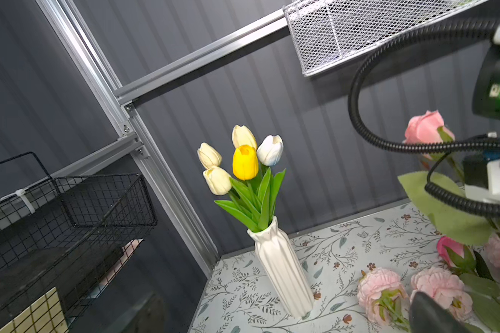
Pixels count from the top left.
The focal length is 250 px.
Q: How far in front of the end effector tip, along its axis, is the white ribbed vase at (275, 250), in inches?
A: ~9.6 inches.
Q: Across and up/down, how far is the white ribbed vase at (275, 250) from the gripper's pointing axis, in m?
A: 0.014 metres to the left; 0.218 metres down.
